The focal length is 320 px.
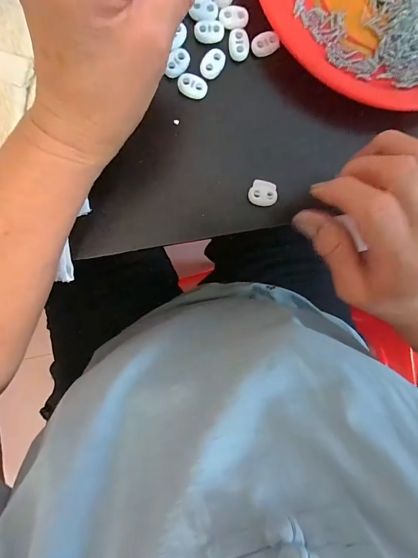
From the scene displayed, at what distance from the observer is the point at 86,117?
162 millimetres

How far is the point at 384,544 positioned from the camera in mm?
142

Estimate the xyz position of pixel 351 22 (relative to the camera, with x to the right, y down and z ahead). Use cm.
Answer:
(11.2, -20.2, 25.6)

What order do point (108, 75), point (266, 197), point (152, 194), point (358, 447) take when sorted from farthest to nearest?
1. point (152, 194)
2. point (266, 197)
3. point (358, 447)
4. point (108, 75)

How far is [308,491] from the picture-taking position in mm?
163

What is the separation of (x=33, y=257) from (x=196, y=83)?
173 mm

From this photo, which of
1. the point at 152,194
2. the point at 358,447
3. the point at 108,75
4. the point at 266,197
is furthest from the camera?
the point at 152,194

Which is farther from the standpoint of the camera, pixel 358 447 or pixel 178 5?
pixel 358 447

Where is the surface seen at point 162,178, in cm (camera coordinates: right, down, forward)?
(-4.1, -8.8, 28.3)

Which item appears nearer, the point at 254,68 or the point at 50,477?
the point at 50,477

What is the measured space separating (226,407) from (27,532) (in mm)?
111

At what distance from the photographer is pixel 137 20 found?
0.142 meters

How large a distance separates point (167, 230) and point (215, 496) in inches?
8.24

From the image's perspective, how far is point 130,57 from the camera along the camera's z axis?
0.486ft

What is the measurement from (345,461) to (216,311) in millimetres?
179

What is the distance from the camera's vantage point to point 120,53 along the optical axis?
0.475 feet

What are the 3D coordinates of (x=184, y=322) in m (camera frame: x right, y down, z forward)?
(-0.022, 0.040, 0.296)

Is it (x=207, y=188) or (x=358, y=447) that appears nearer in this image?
(x=358, y=447)

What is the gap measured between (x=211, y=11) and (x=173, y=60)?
0.158 ft

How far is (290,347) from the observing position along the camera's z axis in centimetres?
23.4

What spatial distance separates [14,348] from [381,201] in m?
0.250

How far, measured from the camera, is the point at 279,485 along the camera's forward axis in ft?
0.542

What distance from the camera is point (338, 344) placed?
0.802 ft
